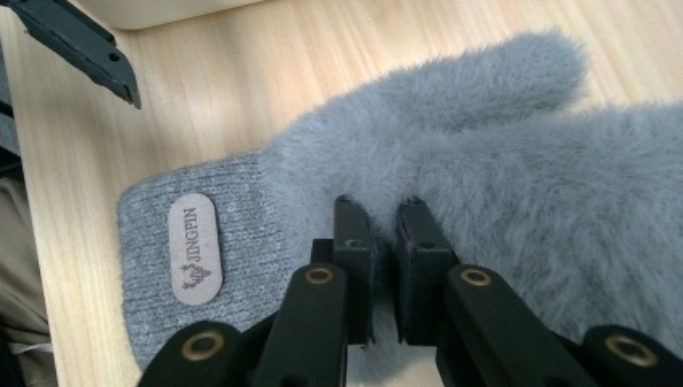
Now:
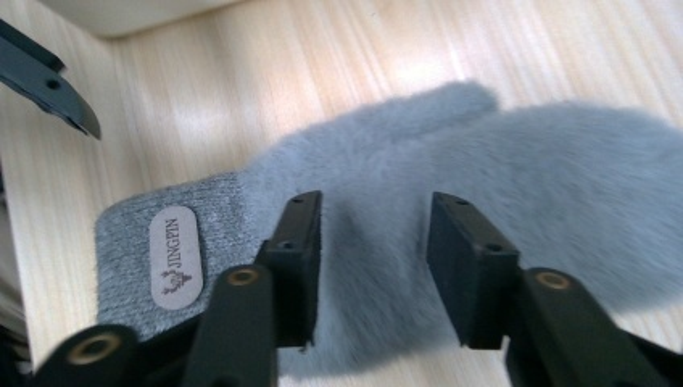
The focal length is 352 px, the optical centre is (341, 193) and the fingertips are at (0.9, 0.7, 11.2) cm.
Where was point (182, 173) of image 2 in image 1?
[196, 155]
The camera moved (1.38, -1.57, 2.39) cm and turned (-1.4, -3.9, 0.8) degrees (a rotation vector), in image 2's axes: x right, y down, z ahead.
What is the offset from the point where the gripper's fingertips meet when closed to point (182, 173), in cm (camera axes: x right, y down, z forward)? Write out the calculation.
Same point in image 1: (196, 155)
Lens distortion: small
With the camera's turn undone = (196, 155) rotated by (1.4, 3.9, -0.8) degrees = (222, 149)
Parallax in x = 222 - 182 = 40 px
Pixels from centre = 222 - 341 = -119 px
Depth = (focal length * move right - pixels from centre * move ahead) / parallax = (352 * 1.38 - (-119) * 2.39) / 40 = (485.76 - (-284.41)) / 40 = 770.17 / 40 = 19.3 cm
Right of the camera = (x - centre x) * depth / focal length = (182 - 341) * 19.3 / 352 = -8.7 cm
Down from the camera = (y - centre y) * depth / focal length = (173 - 193) * 19.3 / 352 = -1.1 cm
Offset = (right, down, depth) - fingertips = (-8.7, -1.1, 19.3) - (0.9, 0.7, 11.2) = (-9.6, -1.8, 8.1) cm
Between the fingers? no
